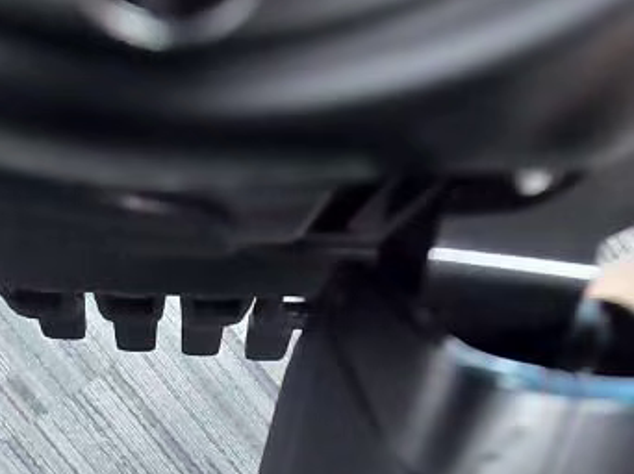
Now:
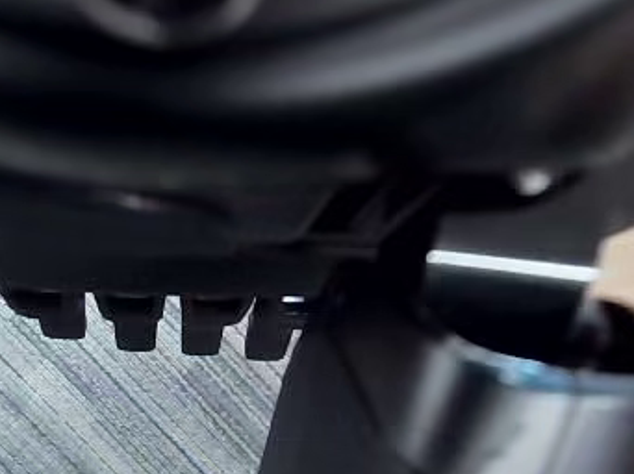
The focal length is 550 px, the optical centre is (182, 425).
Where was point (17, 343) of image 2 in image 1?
[11, 466]
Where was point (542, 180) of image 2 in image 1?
on the gripper
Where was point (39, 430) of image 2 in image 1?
out of view
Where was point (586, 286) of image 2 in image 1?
on the gripper
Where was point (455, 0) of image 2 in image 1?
on the gripper
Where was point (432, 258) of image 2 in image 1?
on the gripper
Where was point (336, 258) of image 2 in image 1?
on the gripper
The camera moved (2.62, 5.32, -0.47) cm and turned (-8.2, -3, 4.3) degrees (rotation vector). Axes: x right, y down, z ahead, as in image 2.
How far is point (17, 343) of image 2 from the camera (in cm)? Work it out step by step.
Same point in image 1: (11, 466)
Lens distortion: small
Without the rotation = (11, 466) rotated by (8.2, 3, -4.3) degrees = (43, 399)
Disparity in y = 399 − 343 = 56 px
Pixels from centre = 399 − 425 = -26 px
Depth = (focal length × move down − pixels from centre × move ahead) ÷ disparity = (550 × 5.32 − (-26) × (-0.47)) ÷ 56 = (2926 − 12.22) ÷ 56 = 2913.78 ÷ 56 = 52.0 cm
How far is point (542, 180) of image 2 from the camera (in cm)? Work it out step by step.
Same point in image 1: it moves with the camera, so can't triangulate
Depth ≈ 4.7 cm
